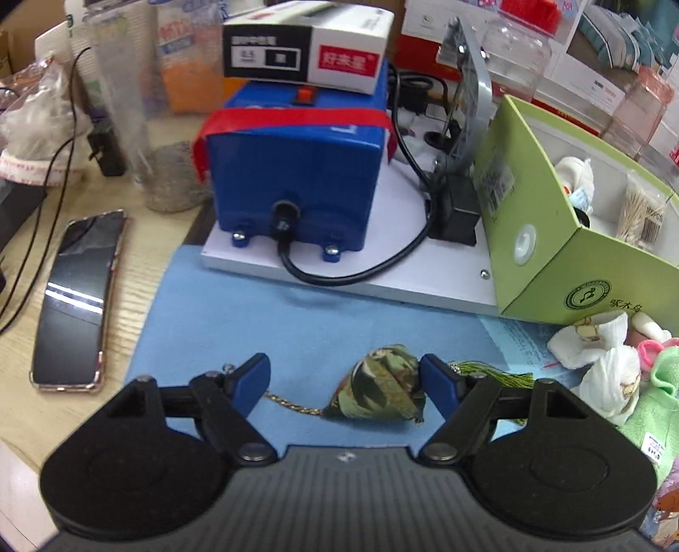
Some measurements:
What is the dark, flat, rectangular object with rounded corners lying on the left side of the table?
It is a smartphone.

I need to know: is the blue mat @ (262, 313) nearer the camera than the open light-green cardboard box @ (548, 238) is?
no

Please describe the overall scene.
The photo shows a cluttered tabletop with a blue cloth-like covering, on which a small camouflage-patterned item with a cord lies between the gripper's fingers. Behind it are a blue device mounted on a white board and a container holding small items, with clear plastic vessels further back. A dark handheld device lies to the left, and small fabric items are gathered to the right.

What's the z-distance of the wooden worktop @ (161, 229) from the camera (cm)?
22.2 centimeters

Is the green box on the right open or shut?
The green box is open at the top.

